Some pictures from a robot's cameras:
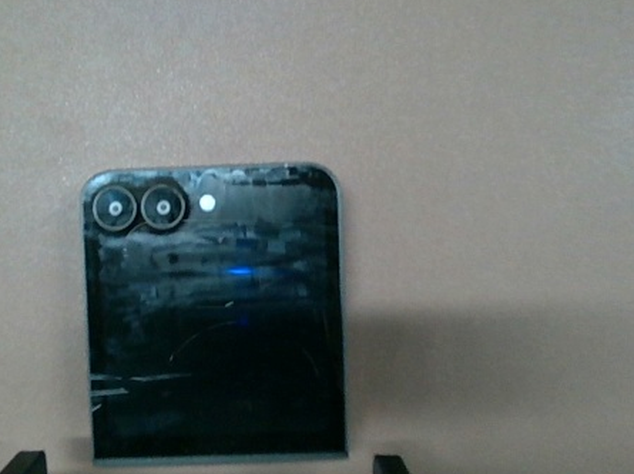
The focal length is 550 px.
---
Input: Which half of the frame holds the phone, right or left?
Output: left
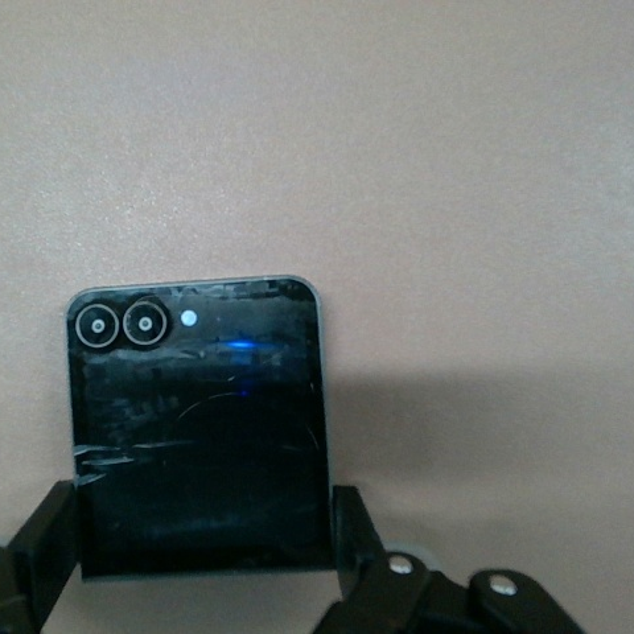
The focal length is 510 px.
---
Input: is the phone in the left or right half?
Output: left
